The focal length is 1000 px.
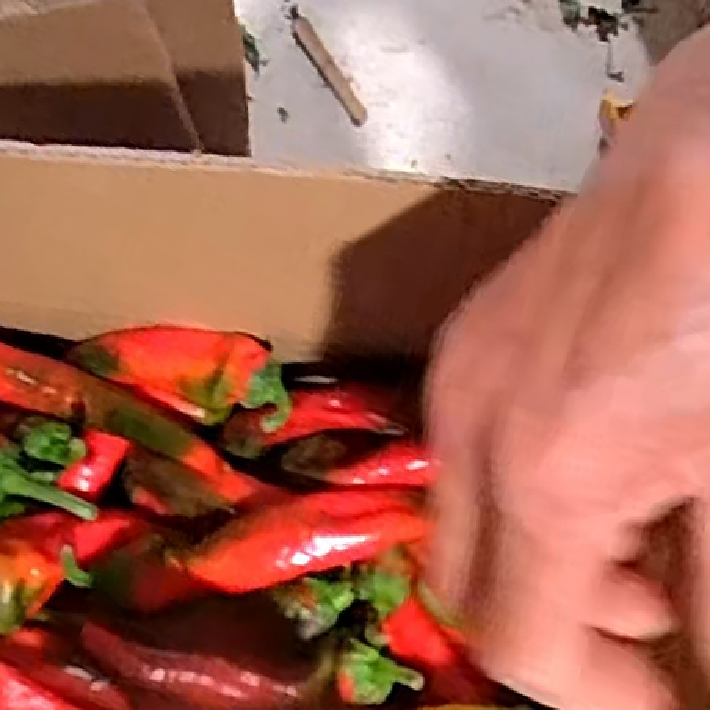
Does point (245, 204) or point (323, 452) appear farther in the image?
point (323, 452)

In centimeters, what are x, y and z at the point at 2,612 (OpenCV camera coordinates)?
(-11.0, 7.9, 31.6)

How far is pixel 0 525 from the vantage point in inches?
12.83

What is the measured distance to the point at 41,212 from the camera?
11.53 inches

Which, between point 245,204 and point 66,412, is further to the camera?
point 66,412

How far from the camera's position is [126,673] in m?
0.32

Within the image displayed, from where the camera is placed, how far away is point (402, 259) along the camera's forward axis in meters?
0.29

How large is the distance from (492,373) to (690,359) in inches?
1.43

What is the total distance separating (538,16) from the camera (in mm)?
704

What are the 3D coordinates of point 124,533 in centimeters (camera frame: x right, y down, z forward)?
(-7.8, 6.0, 34.1)

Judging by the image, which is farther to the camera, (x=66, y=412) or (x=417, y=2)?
(x=417, y=2)

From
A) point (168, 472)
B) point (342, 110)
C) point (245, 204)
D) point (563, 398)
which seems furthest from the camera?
point (342, 110)

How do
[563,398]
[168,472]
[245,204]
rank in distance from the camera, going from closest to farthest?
[563,398] → [245,204] → [168,472]

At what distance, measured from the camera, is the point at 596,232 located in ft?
0.64

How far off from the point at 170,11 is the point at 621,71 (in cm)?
38.1

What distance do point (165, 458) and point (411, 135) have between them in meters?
0.40

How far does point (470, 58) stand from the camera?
703mm

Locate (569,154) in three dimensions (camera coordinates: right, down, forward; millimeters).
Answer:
(148, -139, 687)

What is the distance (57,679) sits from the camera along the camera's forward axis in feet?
1.05

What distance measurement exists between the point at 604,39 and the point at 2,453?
21.34 inches

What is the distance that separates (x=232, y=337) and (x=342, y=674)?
0.11 m

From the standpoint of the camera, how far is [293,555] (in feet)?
1.04

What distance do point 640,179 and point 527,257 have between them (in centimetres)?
2.7
